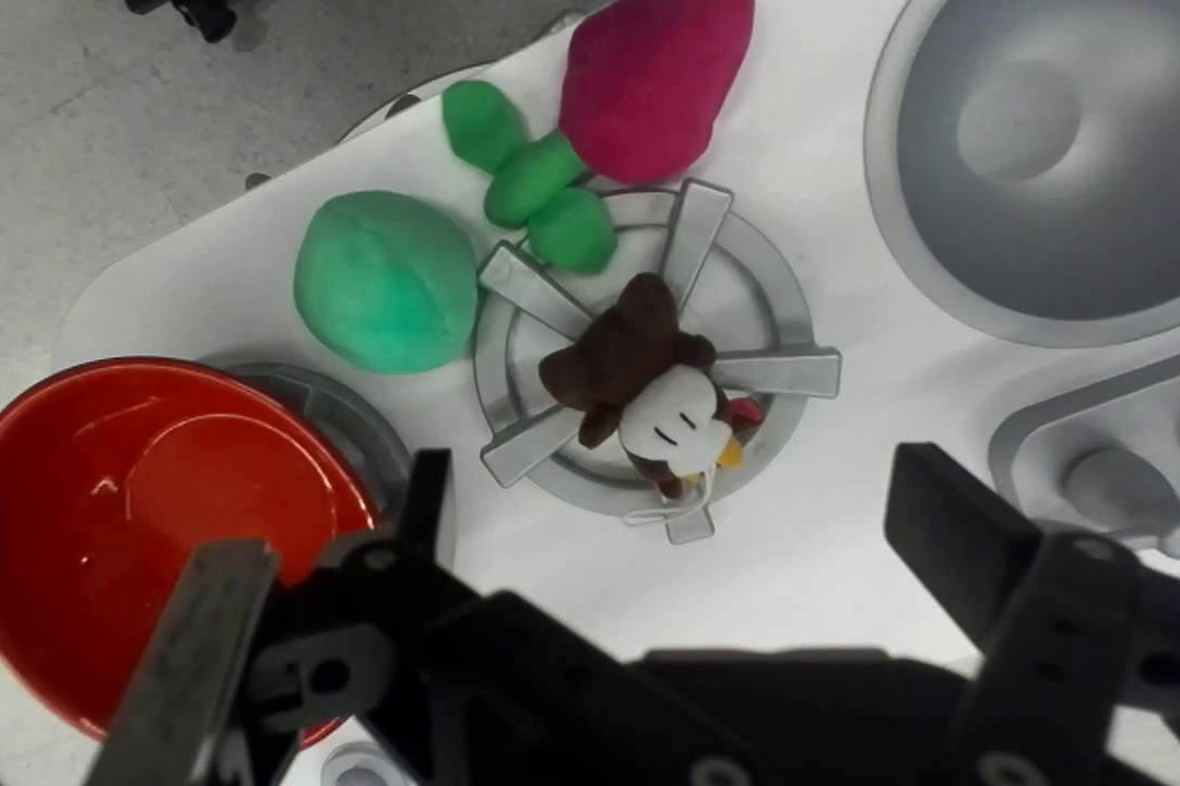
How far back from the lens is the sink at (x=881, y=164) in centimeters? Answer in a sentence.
It's roughly 29.5 cm from the lens.
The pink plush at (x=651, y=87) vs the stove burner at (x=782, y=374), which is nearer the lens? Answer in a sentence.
The pink plush is closer to the camera.
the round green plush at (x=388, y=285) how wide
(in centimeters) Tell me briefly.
Around 6.6 cm across.
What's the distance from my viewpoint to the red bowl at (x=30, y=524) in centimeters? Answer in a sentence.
The depth is 31.1 cm.
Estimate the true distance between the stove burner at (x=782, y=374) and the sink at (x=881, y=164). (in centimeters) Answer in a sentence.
It comes to 8.5 cm.
